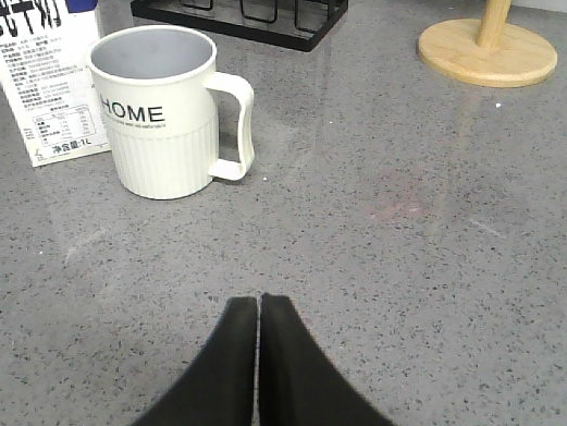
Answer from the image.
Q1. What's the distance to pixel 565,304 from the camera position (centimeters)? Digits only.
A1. 32.2

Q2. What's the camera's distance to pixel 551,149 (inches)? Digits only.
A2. 17.3

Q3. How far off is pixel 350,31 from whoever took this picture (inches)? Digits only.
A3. 23.6

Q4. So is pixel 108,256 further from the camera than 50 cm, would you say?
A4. No.

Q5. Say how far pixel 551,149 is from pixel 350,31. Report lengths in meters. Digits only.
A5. 0.261

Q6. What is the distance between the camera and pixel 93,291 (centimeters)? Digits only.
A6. 31.5

